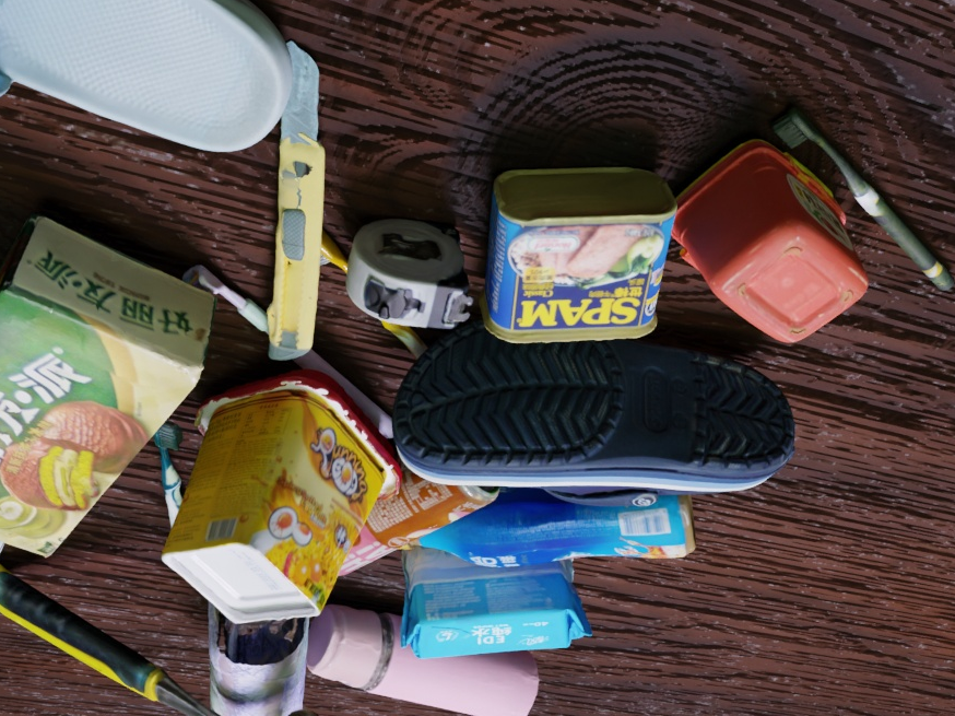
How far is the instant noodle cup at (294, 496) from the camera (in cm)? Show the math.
Opposite edges: (282, 374), (280, 619)
Real size ~ 15.2 cm
Size in the image = sqrt((282 - 280)**2 + (619 - 374)**2) = 245 px
Focal length ~ 1000 px
Distance from the camera = focal length * real size / size in the image = 1000 * 15.2 / 245 = 62.0 cm
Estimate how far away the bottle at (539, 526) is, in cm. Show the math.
Opposite edges: (419, 537), (694, 537)
Real size ~ 19.6 cm
Size in the image = 694 - 419 = 275 px
Distance from the camera = focal length * real size / size in the image = 1000 * 19.6 / 275 = 71.3 cm
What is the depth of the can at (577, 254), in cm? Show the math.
Opposite edges: (487, 255), (666, 254)
Real size ~ 10.1 cm
Size in the image = sqrt((666 - 487)**2 + (255 - 254)**2) = 179 px
Distance from the camera = focal length * real size / size in the image = 1000 * 10.1 / 179 = 56.4 cm
